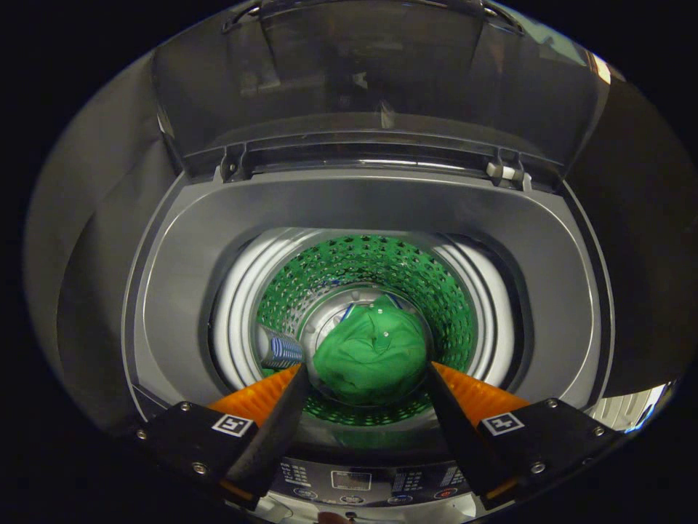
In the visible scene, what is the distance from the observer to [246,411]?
0.275ft

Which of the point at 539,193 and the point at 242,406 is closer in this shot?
the point at 242,406

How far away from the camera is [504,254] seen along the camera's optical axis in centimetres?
18.2

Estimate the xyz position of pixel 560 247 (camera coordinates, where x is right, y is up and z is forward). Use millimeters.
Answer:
(160, 15, 128)

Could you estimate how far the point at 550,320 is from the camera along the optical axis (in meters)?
0.128

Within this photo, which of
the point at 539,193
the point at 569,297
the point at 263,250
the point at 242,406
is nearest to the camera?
the point at 242,406

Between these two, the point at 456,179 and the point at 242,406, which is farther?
the point at 456,179

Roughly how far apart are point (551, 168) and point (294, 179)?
0.219 m

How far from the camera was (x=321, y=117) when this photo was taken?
0.500 feet

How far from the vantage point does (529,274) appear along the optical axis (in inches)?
6.28

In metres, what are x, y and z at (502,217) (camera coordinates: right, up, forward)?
(0.123, 0.043, 0.162)

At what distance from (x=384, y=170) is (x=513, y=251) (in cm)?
13.6

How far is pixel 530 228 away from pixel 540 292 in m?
0.060

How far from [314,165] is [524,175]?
0.173m

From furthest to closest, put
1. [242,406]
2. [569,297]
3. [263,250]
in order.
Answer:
[263,250] > [569,297] > [242,406]

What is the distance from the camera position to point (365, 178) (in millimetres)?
151

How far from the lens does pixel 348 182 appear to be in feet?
0.507

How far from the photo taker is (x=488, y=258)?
19.1 cm

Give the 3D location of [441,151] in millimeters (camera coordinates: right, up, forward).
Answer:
(71, 103, 161)

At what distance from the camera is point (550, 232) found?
0.135 meters

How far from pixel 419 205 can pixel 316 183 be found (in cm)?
7.7

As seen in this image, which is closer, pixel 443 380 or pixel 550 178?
pixel 443 380

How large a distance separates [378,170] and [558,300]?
0.176m
